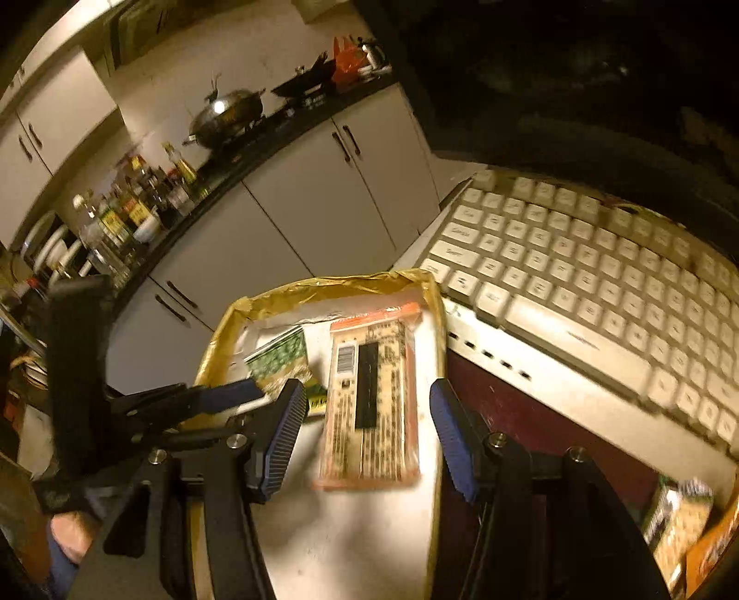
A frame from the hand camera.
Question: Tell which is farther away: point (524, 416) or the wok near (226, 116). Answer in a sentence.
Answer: Of point (524, 416) and the wok near (226, 116), the more remote from the camera is the wok near (226, 116).

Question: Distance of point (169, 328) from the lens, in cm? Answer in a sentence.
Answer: The estimated depth of point (169, 328) from the camera is 71.2 cm.

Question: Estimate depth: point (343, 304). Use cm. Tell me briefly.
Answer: Measured from the camera, point (343, 304) is 21.7 cm away.

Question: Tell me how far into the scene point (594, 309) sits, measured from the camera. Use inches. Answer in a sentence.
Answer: From where the picture was taken, point (594, 309) is about 5.2 in away.

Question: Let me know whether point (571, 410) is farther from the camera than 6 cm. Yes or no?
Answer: Yes

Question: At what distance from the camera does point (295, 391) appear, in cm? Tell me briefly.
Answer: The depth of point (295, 391) is 10.6 cm.

